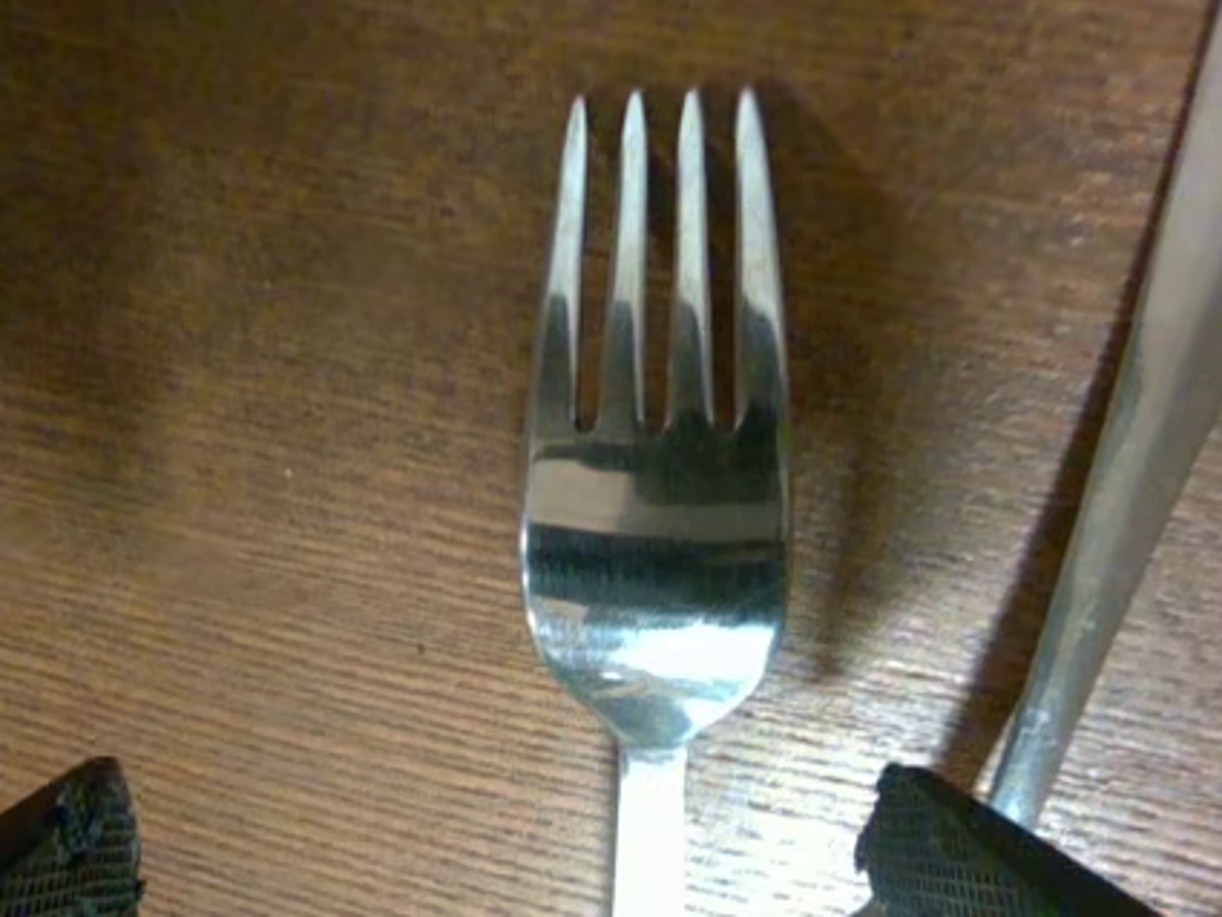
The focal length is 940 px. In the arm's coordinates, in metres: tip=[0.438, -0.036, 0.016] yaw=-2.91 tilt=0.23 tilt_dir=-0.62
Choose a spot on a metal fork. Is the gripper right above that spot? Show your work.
Metal fork: at (659, 576)
Where the gripper would land: (529, 695)
Error right in the image ≈ 0.015 m
Error up in the image ≈ 0.023 m
Image right, in the arm's axes = (cos(yaw), sin(yaw)) = (cos(-2.91), sin(-2.91)) = (-0.973, -0.230)
Image up, in the arm's axes = (-sin(yaw), cos(yaw)) = (0.230, -0.973)
Move = error right · image right + error up · image up = 0.015 · (-0.973, -0.230) + 0.023 · (0.230, -0.973) = (-0.009, -0.026) m
Goal = tip + move = (0.438, -0.036) + (-0.009, -0.026) = (0.429, -0.062) m
Distance to move = √((-0.009)² + (-0.026)²) = 0.028 m
Lined up (within 0.02 m)? 0.028 ≥ 0.02, so no
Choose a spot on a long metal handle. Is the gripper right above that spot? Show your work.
Long metal handle: at (1157, 412)
Where the gripper would land: (529, 695)
Error right in the image ≈ 0.066 m
Error up in the image ≈ 0.039 m
Image right, in the arm's axes = (cos(yaw), sin(yaw)) = (cos(-2.91), sin(-2.91)) = (-0.973, -0.230)
Image up, in the arm's axes = (-sin(yaw), cos(yaw)) = (0.230, -0.973)
Move = error right · image right + error up · image up = 0.066 · (-0.973, -0.230) + 0.039 · (0.230, -0.973) = (-0.055, -0.053) m
Goal = tip + move = (0.438, -0.036) + (-0.055, -0.053) = (0.383, -0.089) m
Distance to move = √((-0.055)² + (-0.053)²) = 0.076 m
Lined up (within 0.02 m)? 0.076 ≥ 0.02, so no
